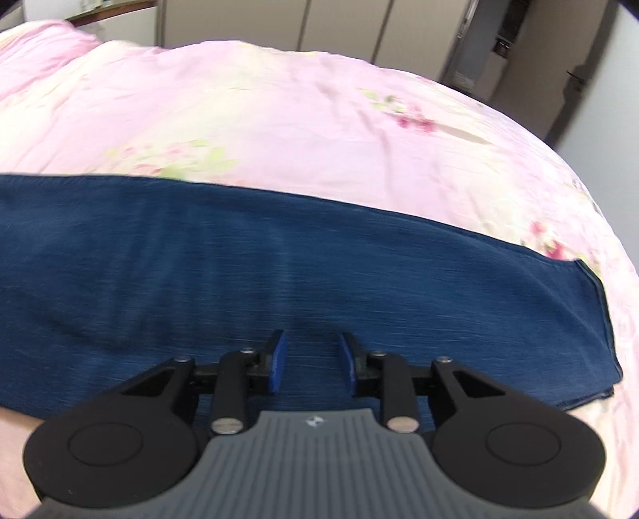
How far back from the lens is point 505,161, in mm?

The camera is 394 mm from point 505,161.

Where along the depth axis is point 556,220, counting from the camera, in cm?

Around 35 cm.

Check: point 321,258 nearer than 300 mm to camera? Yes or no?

yes

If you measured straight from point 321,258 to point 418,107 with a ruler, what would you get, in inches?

About 15 in, straight-line.

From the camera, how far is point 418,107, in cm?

Point 418,107 sits about 41 cm away.

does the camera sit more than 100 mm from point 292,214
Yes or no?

yes

